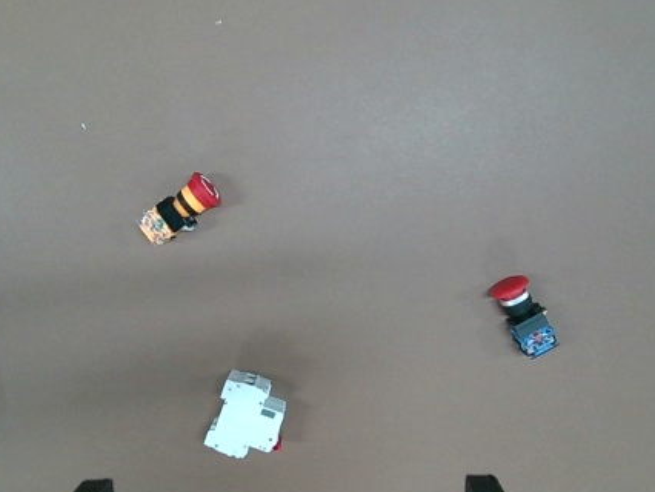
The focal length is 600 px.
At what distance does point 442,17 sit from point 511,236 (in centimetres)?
22.2

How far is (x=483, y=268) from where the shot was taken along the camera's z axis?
599 mm

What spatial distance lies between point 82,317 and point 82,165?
0.508ft

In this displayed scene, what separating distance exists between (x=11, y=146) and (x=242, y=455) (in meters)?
0.383

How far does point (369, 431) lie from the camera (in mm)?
619

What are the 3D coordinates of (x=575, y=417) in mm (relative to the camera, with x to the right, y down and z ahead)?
(261, 180, 614)

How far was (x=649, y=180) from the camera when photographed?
23.13 inches

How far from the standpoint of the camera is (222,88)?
1.914 ft

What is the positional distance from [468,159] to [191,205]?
27.2cm

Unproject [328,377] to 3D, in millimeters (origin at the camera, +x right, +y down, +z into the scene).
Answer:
(1, 137, 613)

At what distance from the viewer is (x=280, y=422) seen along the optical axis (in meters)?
0.582

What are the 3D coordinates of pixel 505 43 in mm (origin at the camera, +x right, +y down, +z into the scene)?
(170, -193, 576)

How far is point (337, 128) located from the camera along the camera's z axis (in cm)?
58.6

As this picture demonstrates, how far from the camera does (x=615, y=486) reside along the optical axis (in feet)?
2.039

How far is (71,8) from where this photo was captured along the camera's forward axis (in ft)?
1.893

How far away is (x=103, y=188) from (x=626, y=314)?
54.4 cm

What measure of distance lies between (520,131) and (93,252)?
0.442 meters

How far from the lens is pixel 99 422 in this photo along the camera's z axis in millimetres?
620

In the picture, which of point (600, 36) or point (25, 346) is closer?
point (600, 36)
